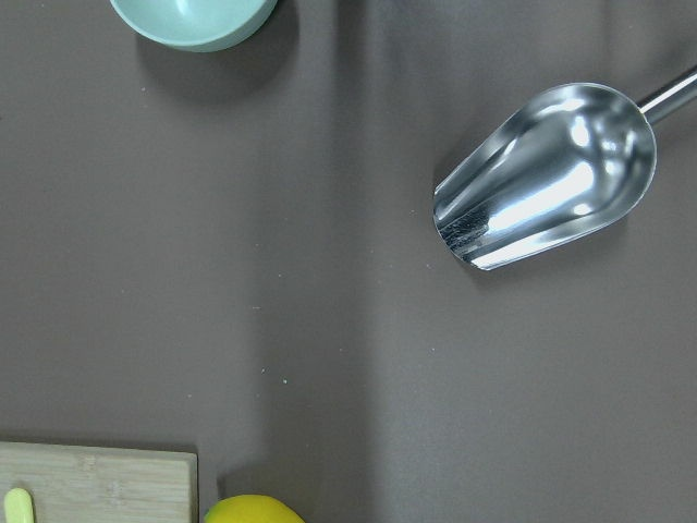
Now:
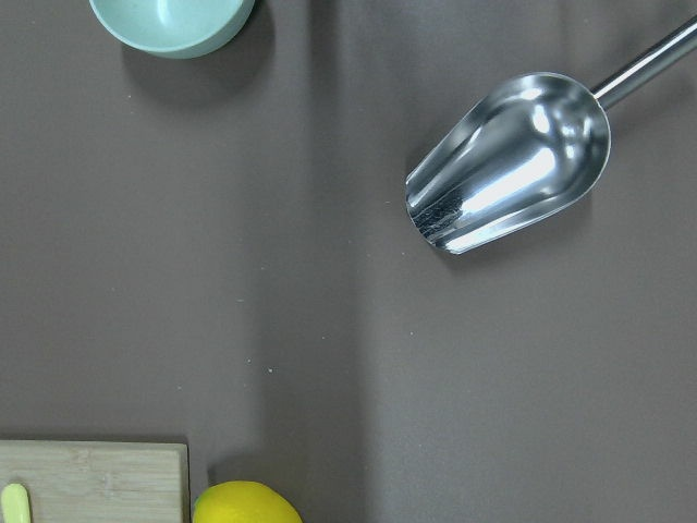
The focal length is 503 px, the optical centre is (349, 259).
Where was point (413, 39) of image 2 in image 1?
[446, 40]
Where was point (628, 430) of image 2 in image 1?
[655, 457]
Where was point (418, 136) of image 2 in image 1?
[448, 143]
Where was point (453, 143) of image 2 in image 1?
[486, 153]
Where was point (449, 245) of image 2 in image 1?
[477, 261]
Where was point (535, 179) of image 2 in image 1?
[571, 195]
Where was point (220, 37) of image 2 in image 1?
[243, 32]
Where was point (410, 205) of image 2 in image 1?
[437, 217]
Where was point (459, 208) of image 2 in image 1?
[489, 221]
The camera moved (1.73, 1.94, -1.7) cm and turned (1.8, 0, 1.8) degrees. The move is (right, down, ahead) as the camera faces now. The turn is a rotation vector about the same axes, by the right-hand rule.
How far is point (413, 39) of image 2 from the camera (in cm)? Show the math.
Match in image 1: (446, 40)
Lens distortion: small
With the camera's turn undone = (446, 40) rotated by (-1.8, 0, -1.8) degrees = (438, 56)
Shift in x = 438 - 413 = 25 px
Pixels from centre = 438 - 349 = 89 px
Depth = (focal length * move right - pixels from centre * move ahead) / shift = (503 * 1.73 - 89 * (-1.7)) / 25 = (870.19 - (-151.3)) / 25 = 1021.49 / 25 = 40.9 cm
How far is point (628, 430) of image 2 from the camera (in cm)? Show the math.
Match in image 1: (655, 457)
Lens distortion: small
With the camera's turn undone = (655, 457) rotated by (-1.8, 0, -1.8) degrees = (665, 466)
Shift in x = 665 - 628 = 37 px
Pixels from centre = 665 - 349 = 316 px
Depth = (focal length * move right - pixels from centre * move ahead) / shift = (503 * 1.73 - 316 * (-1.7)) / 37 = (870.19 - (-537.2)) / 37 = 1407.39 / 37 = 38.0 cm
